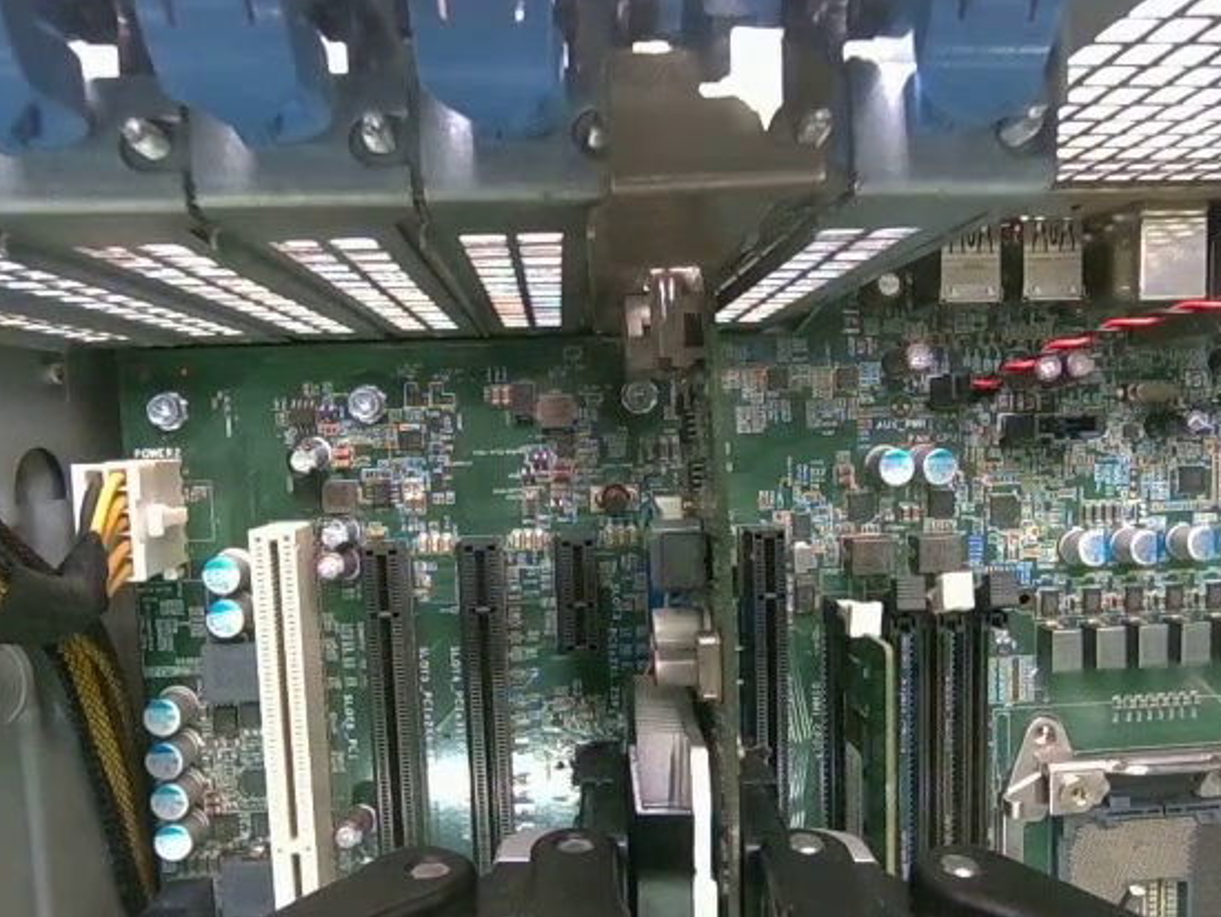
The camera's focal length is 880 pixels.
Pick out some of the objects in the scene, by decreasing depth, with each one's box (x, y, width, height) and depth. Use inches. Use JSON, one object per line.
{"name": "black expansion slot", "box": [819, 597, 45, 238], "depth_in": 7.6}
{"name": "black expansion slot", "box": [362, 542, 66, 311], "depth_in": 7.5}
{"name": "black expansion slot", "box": [739, 526, 51, 273], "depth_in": 7.4}
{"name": "black expansion slot", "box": [890, 615, 38, 260], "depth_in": 7.4}
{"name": "black expansion slot", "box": [457, 537, 56, 331], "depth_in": 7.4}
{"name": "black expansion slot", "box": [553, 531, 46, 122], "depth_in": 7.3}
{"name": "white expansion slot", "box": [249, 522, 86, 386], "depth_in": 6.9}
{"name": "white power connector", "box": [71, 460, 118, 122], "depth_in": 6.6}

